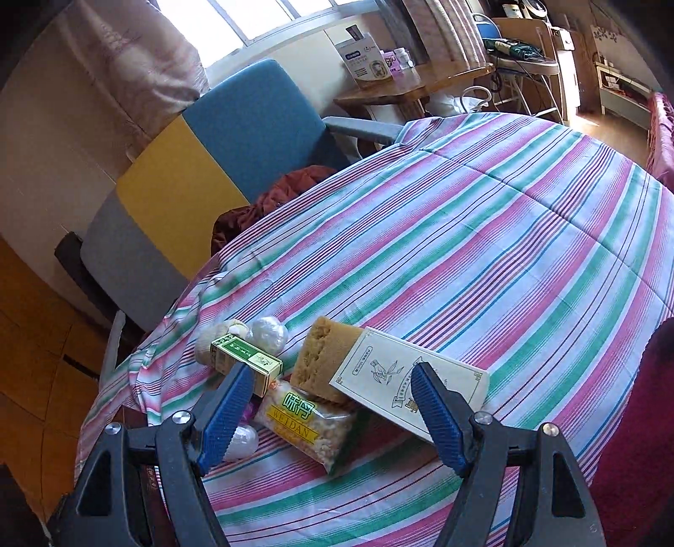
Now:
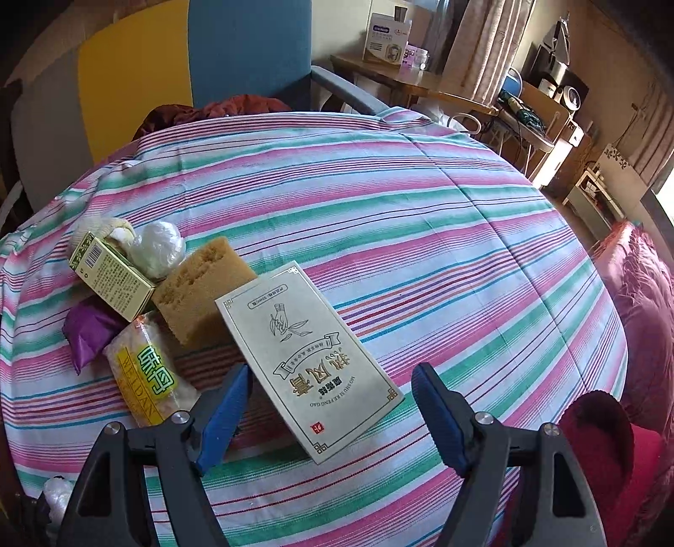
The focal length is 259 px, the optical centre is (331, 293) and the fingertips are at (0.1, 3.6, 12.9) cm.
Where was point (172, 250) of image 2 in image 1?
[277, 337]
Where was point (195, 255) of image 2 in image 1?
[308, 338]
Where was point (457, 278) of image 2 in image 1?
[507, 266]
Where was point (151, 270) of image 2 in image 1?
[269, 352]
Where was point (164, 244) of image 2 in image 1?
[270, 334]
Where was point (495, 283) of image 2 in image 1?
[546, 252]
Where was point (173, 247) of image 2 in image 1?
[277, 334]
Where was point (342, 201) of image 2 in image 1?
[393, 243]
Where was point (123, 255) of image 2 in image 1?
[244, 346]
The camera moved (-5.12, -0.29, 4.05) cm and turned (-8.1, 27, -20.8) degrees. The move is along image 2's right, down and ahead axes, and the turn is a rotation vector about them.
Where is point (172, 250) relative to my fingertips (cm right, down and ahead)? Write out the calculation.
Match in image 1: (277, 337)
Lens distortion: too large to triangulate
Depth by eye ≈ 15.9 cm
Right of the camera ≈ -11.4 cm
Down from the camera ≈ -3.1 cm
Offset = (right, down, depth) - fingertips = (-11.4, -3.1, 15.9) - (0.1, 3.6, 12.9) = (-11.5, -6.7, 3.0) cm
If I closed now, would that point be between the fingertips? no
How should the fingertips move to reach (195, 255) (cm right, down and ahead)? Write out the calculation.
Match in image 1: (308, 338)
Lens distortion: too large to triangulate
Depth by eye ≈ 15.9 cm
Right of the camera ≈ -9.4 cm
Down from the camera ≈ -2.6 cm
Offset = (right, down, depth) - fingertips = (-9.4, -2.6, 15.9) - (0.1, 3.6, 12.9) = (-9.5, -6.2, 3.0) cm
If I closed now, would that point be between the fingertips? no
